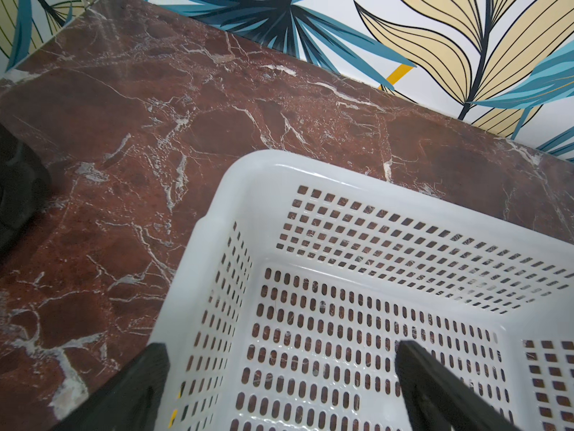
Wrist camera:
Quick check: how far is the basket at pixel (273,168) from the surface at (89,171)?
20 cm
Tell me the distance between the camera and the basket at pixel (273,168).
16 cm
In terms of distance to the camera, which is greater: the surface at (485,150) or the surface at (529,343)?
the surface at (485,150)
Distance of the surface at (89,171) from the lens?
24 cm
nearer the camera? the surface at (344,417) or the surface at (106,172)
the surface at (344,417)
